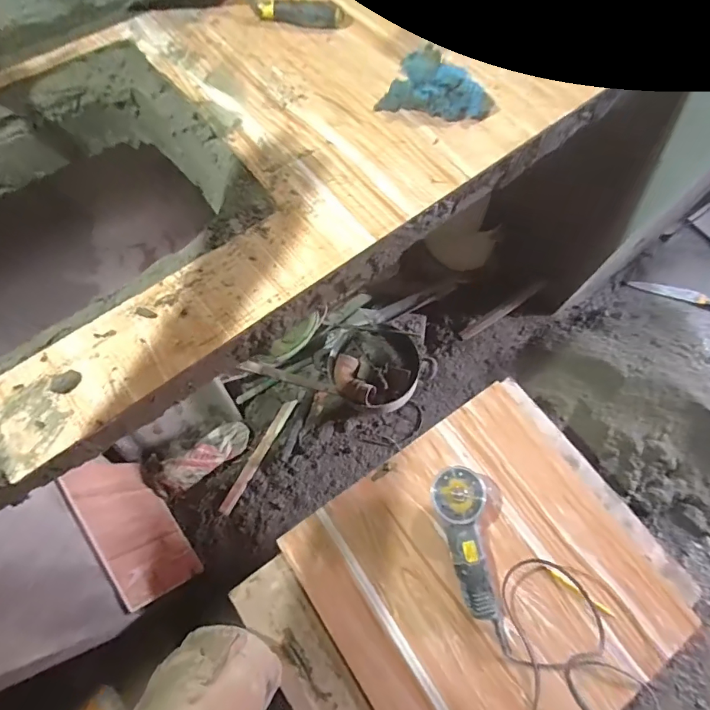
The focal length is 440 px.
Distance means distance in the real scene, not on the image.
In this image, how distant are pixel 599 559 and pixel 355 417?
0.771 metres

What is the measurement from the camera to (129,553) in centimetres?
100.7

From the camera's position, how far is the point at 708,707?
1218 mm

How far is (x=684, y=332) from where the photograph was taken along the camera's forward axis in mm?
1699

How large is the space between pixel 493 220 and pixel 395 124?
2.935 ft

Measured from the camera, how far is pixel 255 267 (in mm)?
517

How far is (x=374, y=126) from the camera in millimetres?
620

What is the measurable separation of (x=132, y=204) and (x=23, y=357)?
749mm

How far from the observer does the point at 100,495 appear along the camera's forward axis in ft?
3.624

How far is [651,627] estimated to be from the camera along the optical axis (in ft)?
2.994

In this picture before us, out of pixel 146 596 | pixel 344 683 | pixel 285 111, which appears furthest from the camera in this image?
pixel 146 596

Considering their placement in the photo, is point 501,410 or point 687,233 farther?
point 687,233

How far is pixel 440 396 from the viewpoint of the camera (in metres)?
1.501

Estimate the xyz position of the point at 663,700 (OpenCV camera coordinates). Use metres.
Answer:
(0.869, 0.974, 1.238)

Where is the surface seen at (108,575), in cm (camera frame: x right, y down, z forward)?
(-51.2, 45.8, 91.2)

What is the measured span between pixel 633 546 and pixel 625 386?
0.578 m

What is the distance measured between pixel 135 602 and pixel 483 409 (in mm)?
875

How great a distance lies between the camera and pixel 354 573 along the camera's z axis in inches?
36.42

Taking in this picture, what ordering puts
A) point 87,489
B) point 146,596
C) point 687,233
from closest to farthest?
1. point 146,596
2. point 87,489
3. point 687,233

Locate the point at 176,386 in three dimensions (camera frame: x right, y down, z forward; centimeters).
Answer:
(-21.5, 3.7, 52.8)

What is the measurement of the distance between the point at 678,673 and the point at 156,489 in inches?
63.11

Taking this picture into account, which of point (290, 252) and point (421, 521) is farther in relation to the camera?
point (421, 521)

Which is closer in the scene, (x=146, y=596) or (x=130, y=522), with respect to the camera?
(x=146, y=596)
